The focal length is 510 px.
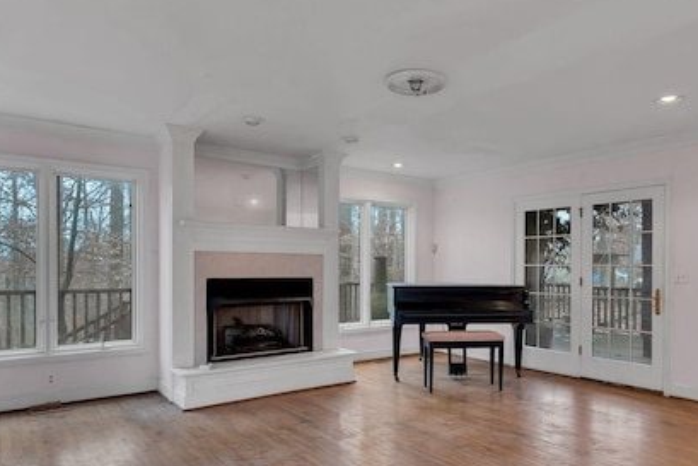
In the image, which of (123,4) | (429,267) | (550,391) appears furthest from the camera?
(429,267)

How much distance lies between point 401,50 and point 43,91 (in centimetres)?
266

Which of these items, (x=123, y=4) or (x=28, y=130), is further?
(x=28, y=130)

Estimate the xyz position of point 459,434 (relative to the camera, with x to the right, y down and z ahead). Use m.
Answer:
(0.84, 1.51, 3.61)

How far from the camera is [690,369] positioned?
14.1 ft

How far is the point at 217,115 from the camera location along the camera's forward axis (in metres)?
4.48

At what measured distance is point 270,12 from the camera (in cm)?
264

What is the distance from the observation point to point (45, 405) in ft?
15.5

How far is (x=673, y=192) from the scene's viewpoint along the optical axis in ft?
14.9

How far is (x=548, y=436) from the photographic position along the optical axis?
3475 mm

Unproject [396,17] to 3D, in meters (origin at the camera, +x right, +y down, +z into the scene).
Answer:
(0.26, -1.06, 2.59)

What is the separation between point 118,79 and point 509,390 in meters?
4.23

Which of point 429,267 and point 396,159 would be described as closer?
point 396,159

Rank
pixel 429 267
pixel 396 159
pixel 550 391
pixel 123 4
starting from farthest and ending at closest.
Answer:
1. pixel 429 267
2. pixel 396 159
3. pixel 550 391
4. pixel 123 4

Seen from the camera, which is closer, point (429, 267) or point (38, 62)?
point (38, 62)

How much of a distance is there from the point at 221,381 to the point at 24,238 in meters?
2.10

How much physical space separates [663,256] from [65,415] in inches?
220

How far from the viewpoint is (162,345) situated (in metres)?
5.18

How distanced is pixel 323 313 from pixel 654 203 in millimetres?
3615

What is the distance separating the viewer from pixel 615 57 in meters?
2.90

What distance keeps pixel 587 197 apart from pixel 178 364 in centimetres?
450

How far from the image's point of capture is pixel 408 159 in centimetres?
604

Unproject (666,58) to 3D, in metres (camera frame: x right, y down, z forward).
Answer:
(1.91, -1.04, 2.88)
